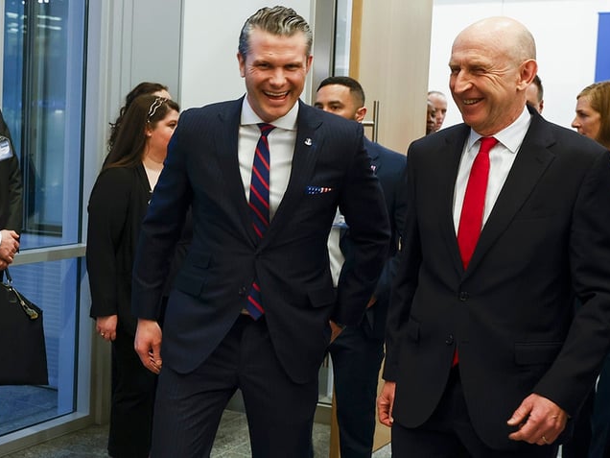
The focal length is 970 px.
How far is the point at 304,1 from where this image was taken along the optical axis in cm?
490

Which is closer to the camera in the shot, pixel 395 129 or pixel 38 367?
pixel 38 367

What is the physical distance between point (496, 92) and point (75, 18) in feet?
9.74

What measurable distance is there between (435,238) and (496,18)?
50 cm

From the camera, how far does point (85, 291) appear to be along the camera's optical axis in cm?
469

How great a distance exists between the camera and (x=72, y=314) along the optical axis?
4716 mm

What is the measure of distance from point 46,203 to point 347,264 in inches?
84.7

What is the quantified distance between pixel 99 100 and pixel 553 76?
5534 mm

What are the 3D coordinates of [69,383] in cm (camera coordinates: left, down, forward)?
(117, 77, 478)

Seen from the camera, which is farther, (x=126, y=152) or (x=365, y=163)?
(x=126, y=152)

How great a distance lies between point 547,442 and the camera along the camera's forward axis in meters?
2.04

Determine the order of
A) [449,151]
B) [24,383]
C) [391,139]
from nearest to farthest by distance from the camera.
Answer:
1. [449,151]
2. [24,383]
3. [391,139]

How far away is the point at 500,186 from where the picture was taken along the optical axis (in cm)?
214

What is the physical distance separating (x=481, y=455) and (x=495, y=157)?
66cm

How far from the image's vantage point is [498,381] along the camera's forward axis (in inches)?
82.3

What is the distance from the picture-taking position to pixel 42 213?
14.6 ft

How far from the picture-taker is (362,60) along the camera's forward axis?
13.2 ft

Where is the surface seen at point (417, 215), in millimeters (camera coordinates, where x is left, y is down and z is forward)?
(-263, -31, 2263)

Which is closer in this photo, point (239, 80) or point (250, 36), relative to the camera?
point (250, 36)

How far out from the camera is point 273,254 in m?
2.41

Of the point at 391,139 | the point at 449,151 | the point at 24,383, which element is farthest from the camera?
the point at 391,139

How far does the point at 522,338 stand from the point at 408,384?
29 cm

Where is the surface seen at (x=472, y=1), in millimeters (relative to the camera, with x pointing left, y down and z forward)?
(-1604, -2179, 9287)
